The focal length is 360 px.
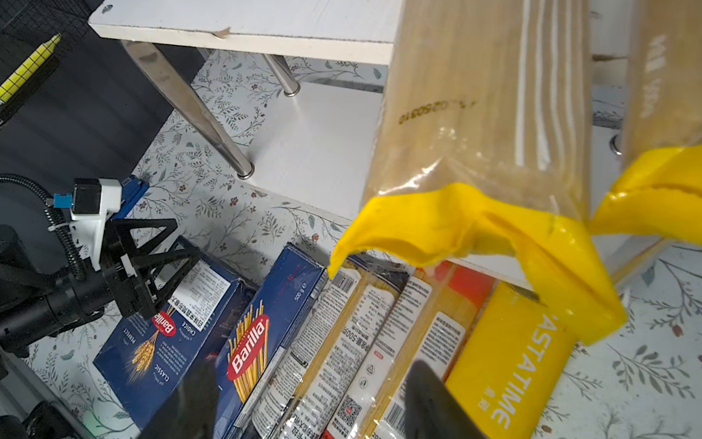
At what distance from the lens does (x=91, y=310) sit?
39.3cm

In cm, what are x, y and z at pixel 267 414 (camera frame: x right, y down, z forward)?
(-10.2, 21.4, 44.4)

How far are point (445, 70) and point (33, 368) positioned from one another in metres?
0.789

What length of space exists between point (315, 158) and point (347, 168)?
0.056 metres

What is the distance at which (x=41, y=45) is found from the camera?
0.432 meters

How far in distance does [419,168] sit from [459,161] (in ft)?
0.039

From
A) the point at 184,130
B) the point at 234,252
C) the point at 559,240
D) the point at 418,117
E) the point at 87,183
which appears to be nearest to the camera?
the point at 559,240

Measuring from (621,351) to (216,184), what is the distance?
59.9 centimetres

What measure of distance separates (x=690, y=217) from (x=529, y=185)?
0.044 metres

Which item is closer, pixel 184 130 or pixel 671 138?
pixel 671 138

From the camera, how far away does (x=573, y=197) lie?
0.105 meters

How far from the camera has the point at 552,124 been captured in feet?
0.368

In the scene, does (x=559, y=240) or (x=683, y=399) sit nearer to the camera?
(x=559, y=240)

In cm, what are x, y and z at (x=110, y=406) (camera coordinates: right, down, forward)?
(-35.6, 25.6, 52.3)

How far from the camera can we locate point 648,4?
13.5 cm

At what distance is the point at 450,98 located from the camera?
0.397 ft

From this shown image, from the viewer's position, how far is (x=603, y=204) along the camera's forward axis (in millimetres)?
114

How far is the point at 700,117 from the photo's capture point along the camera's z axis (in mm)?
102

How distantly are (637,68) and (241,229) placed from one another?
546mm

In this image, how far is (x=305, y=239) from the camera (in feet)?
1.817

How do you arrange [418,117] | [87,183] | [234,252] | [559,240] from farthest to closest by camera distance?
[234,252], [87,183], [418,117], [559,240]

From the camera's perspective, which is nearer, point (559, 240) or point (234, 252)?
point (559, 240)

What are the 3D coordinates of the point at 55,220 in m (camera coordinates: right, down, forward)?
(-0.312, 0.001, 0.347)
